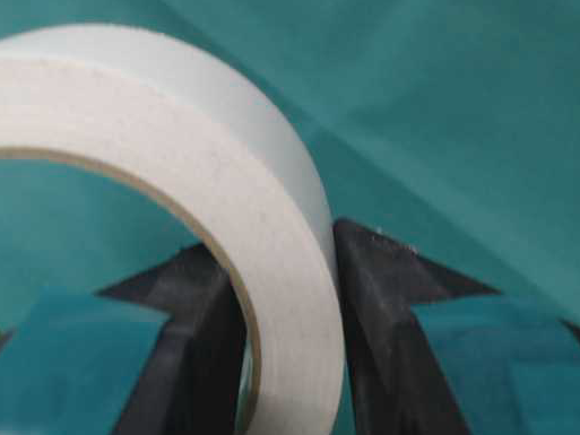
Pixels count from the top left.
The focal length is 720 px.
### Quick one: point (526, 289) or point (119, 141), which is farther out from the camera?
point (526, 289)

### Pick the farther one: point (31, 287) or point (460, 242).
point (31, 287)

### Estimate depth: point (478, 218). Give it in cm.
29.3

### Which has the larger depth value, point (380, 130) or point (10, 170)?
point (10, 170)

### Any idea how far point (380, 130) is from point (526, 289) in cm?
8.9

### Straight-line distance, point (119, 141) to point (460, 242) in cm?
21.6

